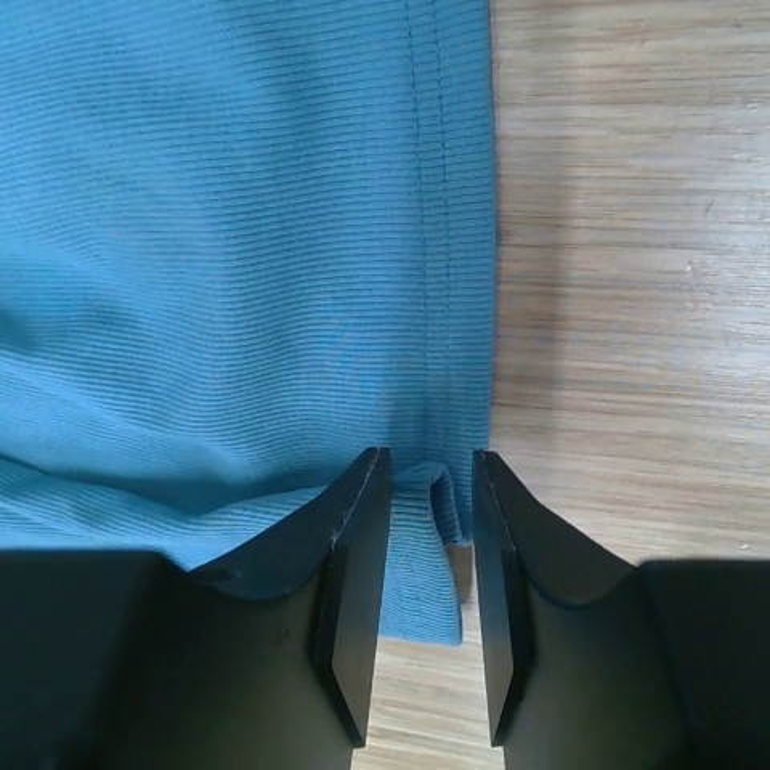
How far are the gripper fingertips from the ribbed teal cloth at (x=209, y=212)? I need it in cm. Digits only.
7.5

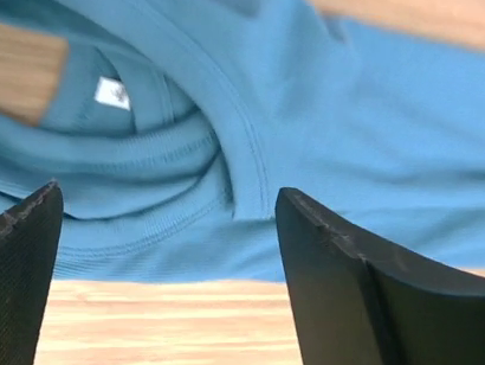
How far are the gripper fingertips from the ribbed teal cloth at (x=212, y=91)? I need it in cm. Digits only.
8.1

